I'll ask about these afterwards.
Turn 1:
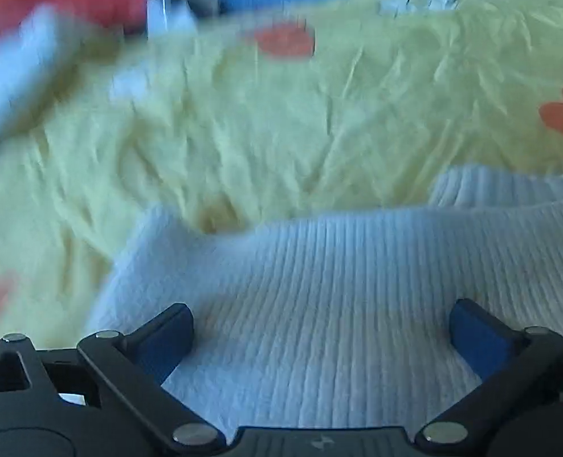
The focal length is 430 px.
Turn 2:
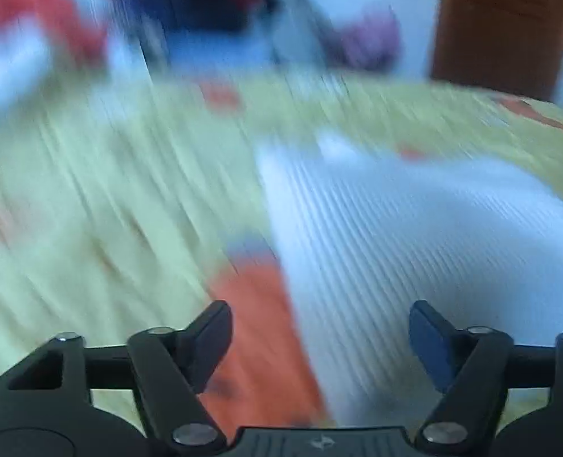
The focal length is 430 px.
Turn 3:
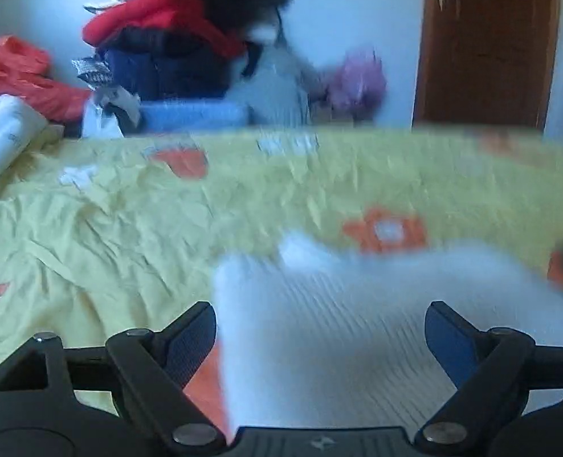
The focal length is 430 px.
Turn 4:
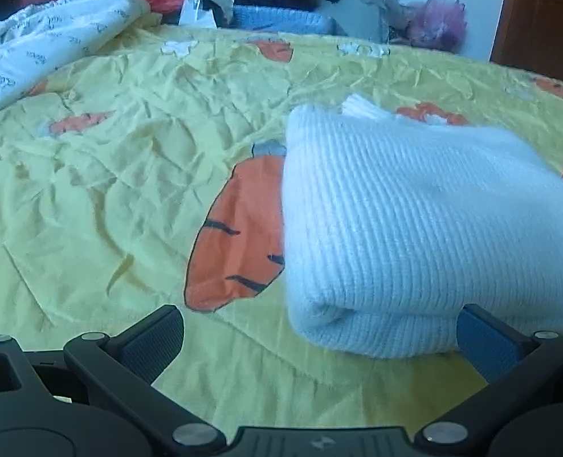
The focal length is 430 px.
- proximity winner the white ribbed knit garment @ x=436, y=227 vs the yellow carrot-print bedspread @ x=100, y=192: the white ribbed knit garment
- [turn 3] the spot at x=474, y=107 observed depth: 225.2 cm
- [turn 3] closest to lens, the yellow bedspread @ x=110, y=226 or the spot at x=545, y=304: the spot at x=545, y=304
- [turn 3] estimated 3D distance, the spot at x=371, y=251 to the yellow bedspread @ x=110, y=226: 27.0 cm
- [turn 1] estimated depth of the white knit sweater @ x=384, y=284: 14.2 cm
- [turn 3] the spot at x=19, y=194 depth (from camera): 47.4 cm
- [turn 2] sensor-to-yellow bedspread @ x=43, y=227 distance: 32.2 cm
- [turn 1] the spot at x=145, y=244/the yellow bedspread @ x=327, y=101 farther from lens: the yellow bedspread @ x=327, y=101
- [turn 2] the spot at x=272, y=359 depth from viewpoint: 23.7 cm
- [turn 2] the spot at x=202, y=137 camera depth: 48.2 cm
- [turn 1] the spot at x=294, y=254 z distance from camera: 15.9 cm
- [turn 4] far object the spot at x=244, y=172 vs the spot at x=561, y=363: the spot at x=244, y=172
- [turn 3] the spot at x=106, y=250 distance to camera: 39.0 cm
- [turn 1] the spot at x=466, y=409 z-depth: 6.5 cm
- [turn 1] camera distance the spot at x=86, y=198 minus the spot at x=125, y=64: -19.7 cm
